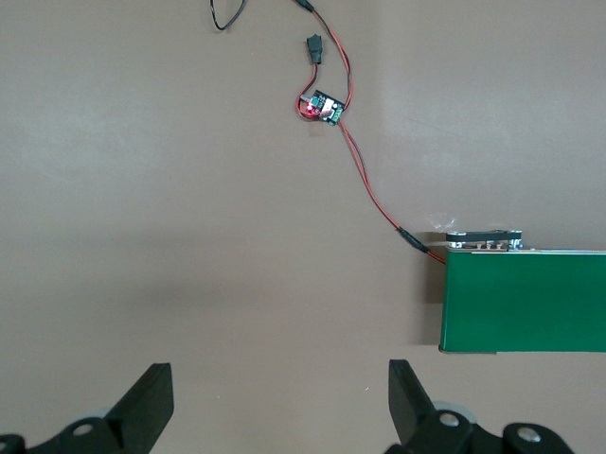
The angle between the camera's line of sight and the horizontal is 82 degrees.
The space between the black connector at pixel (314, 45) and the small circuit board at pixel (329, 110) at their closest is 3.6 centimeters.
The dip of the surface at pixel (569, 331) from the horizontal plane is 1 degree.
